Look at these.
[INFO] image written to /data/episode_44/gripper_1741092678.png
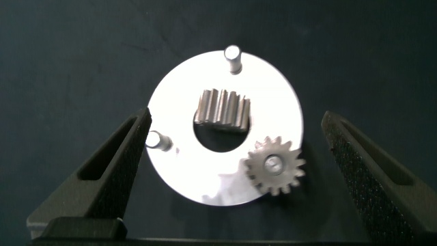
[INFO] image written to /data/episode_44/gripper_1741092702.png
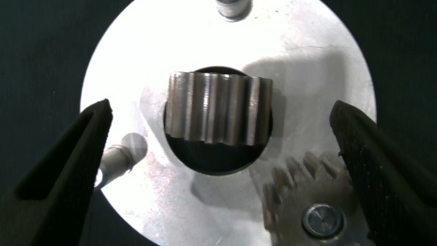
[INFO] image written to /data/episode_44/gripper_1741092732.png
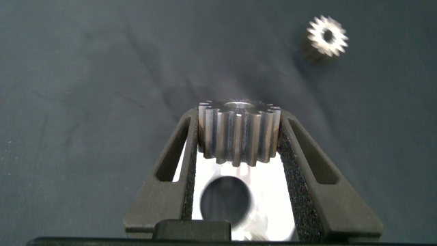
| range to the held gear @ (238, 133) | 10.3 cm |
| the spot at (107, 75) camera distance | 20.7 cm |
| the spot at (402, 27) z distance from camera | 27.9 cm |
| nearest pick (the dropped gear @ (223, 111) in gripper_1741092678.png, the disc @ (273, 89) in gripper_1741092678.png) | the dropped gear |
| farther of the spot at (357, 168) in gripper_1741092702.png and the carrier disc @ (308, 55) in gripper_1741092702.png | the carrier disc @ (308, 55) in gripper_1741092702.png |
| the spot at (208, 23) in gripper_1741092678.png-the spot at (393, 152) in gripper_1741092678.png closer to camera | the spot at (393, 152) in gripper_1741092678.png |
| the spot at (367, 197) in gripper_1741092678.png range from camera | 8.4 cm |
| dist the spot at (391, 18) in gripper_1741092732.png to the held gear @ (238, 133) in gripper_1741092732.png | 30.5 cm |
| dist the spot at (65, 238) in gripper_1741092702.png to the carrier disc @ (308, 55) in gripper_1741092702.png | 11.3 cm |
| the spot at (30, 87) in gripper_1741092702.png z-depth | 15.4 cm |
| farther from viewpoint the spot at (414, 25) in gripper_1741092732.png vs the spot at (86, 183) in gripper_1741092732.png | the spot at (414, 25) in gripper_1741092732.png |
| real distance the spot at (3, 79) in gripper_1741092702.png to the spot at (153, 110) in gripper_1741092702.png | 8.9 cm |
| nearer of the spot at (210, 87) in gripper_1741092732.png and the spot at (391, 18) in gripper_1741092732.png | the spot at (210, 87) in gripper_1741092732.png |
